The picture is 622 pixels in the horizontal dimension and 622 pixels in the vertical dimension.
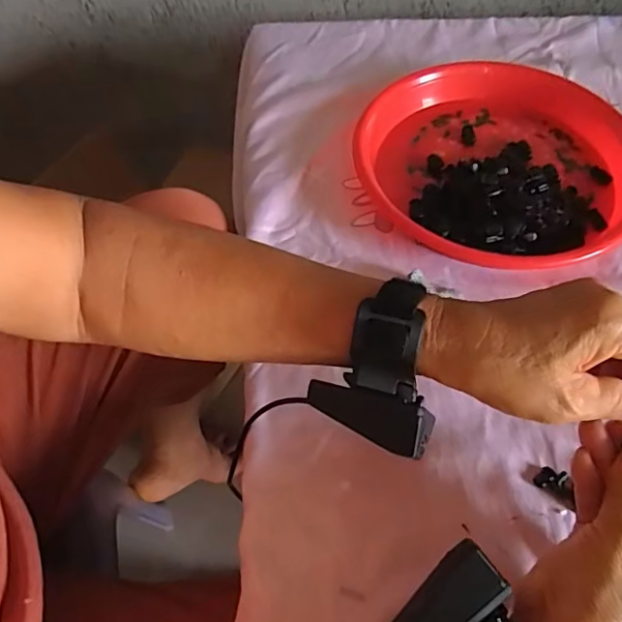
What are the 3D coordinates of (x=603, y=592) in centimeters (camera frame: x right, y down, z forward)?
(13.9, 13.5, 23.7)

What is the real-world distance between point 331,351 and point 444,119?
34.7 cm

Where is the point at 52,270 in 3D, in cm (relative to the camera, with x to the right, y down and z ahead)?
(-13.0, -1.8, 29.4)

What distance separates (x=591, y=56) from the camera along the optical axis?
601 millimetres

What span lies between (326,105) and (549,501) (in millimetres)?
409

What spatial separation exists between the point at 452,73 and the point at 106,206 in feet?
1.265

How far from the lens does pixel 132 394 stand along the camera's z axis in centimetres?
48.3

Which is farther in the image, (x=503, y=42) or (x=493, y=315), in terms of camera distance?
(x=503, y=42)

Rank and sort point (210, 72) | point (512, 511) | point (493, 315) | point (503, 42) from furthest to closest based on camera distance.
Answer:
point (210, 72) > point (503, 42) > point (512, 511) > point (493, 315)

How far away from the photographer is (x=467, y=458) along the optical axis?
1.148ft

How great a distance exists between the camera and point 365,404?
0.984ft

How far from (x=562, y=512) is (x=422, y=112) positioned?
0.401 m

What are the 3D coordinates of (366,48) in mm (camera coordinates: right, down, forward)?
(64, -278, 622)

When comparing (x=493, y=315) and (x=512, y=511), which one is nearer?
(x=493, y=315)

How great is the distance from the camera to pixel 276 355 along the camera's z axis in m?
0.321

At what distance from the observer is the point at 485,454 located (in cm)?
34.9

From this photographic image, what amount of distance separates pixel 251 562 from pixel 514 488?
0.569 feet

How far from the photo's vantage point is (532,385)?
10.07 inches

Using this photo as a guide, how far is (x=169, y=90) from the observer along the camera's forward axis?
2.995 feet

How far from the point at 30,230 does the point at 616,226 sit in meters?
0.423

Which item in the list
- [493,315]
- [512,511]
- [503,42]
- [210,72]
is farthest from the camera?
[210,72]

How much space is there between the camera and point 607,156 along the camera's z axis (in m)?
0.486
